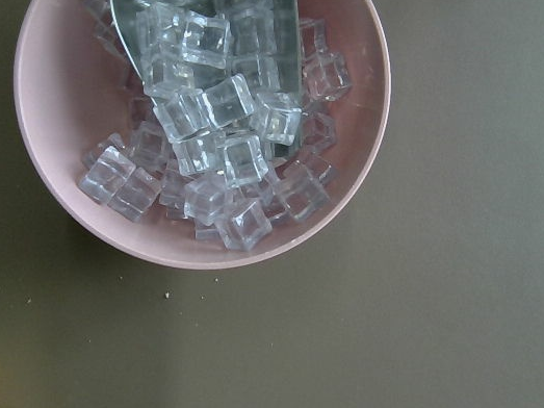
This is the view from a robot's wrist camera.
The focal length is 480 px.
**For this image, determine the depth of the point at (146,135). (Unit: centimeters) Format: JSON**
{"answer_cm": 29.5}

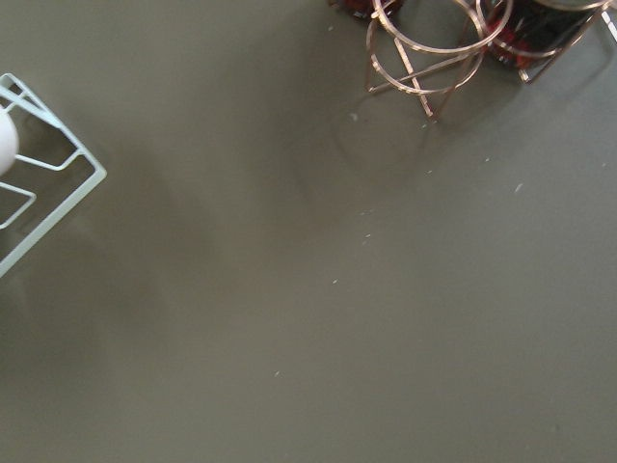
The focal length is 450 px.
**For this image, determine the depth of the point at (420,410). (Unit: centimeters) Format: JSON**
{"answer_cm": 35.8}

